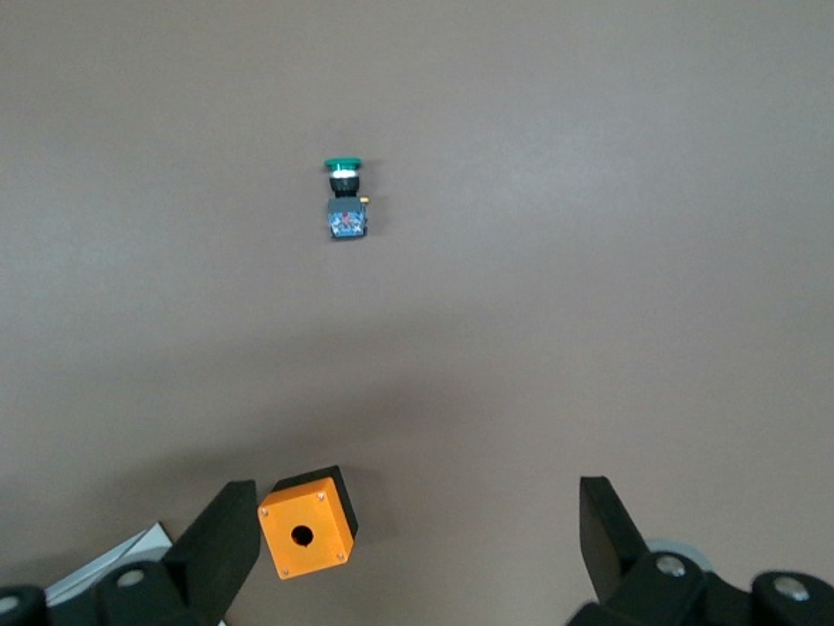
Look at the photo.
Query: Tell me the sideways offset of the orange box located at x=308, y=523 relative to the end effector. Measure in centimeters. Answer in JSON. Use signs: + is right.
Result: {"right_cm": -13.0}
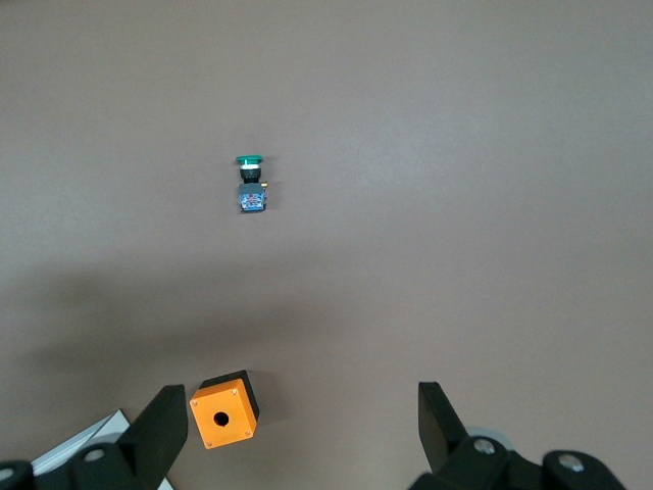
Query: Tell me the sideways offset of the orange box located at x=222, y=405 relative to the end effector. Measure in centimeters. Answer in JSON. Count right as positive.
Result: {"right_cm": -13.6}
